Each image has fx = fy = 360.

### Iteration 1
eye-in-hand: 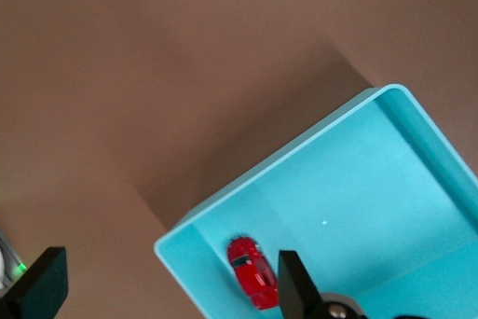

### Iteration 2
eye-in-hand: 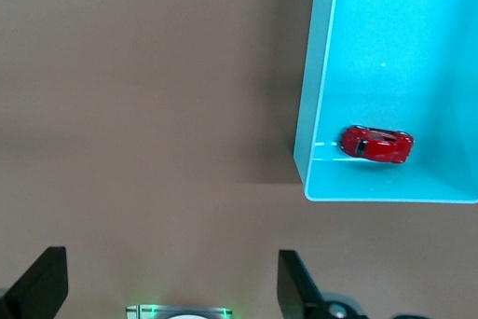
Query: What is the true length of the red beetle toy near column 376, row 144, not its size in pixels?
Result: 9.7 centimetres
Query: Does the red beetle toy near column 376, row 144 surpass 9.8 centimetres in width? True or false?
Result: false
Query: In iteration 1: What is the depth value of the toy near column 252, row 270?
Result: 46.4 centimetres
